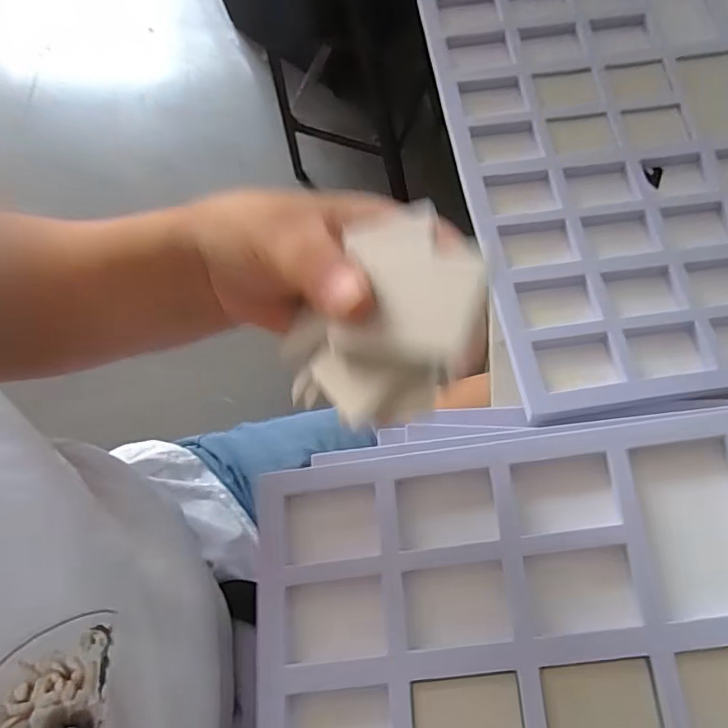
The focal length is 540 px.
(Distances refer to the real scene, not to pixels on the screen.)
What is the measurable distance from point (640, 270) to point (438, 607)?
281 mm

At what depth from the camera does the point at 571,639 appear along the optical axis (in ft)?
0.794

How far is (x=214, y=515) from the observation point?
0.386 m

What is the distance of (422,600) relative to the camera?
0.272 m

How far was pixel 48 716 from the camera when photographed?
195 mm

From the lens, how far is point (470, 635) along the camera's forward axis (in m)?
0.257

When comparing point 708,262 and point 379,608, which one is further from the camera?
point 708,262

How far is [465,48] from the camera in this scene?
0.505 metres

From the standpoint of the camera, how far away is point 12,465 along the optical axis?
0.219m

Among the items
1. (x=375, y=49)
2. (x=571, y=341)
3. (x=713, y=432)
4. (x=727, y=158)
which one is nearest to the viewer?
(x=713, y=432)

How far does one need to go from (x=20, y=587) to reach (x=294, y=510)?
5.40 inches

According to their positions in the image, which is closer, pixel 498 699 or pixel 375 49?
pixel 498 699

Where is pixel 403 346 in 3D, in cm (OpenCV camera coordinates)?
(1.4, -0.4, 17.0)

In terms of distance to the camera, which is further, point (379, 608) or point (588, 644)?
point (379, 608)

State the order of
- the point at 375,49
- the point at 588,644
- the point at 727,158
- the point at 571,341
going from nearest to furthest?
the point at 588,644, the point at 571,341, the point at 727,158, the point at 375,49

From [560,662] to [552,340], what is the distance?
20.0 centimetres

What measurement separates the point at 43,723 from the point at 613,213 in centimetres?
44.0

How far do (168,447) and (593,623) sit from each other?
32.4cm

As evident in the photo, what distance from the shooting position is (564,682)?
0.781 ft

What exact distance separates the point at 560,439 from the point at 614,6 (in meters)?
0.446

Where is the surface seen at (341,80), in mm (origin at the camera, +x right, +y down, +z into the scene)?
(-33, -702, 1466)

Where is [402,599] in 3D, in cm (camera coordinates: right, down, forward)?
(2.2, 12.5, 27.5)

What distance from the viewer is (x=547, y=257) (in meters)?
0.389
